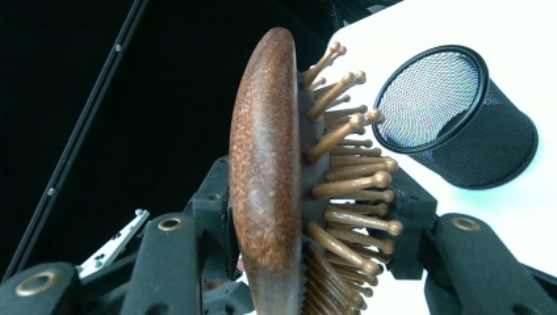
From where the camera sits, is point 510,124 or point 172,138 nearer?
point 510,124

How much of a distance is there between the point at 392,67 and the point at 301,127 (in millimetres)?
373

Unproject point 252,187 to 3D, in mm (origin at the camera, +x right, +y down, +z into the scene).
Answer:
(-5, 7, 62)

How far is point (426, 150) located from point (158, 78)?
1123mm

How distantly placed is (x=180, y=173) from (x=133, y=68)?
1.477ft

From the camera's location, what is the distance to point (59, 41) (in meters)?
0.933

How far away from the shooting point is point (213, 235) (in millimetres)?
76

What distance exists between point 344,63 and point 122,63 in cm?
88.8

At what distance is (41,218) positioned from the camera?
96.0 cm

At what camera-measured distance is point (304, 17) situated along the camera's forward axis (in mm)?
1465

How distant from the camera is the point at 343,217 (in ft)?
0.262

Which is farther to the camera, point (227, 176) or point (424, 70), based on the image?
point (424, 70)

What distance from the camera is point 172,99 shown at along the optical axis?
116.0 centimetres

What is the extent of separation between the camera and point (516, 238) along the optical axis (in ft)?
0.709

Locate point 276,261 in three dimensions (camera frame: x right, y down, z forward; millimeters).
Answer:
(0, 23, 61)

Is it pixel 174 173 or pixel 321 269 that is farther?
pixel 174 173

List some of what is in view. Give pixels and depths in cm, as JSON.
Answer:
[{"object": "ball-tipped wooden pins", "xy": [348, 172], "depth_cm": 8.3}, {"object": "brush", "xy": [276, 163], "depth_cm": 6.2}]

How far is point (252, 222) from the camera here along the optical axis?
0.202 feet
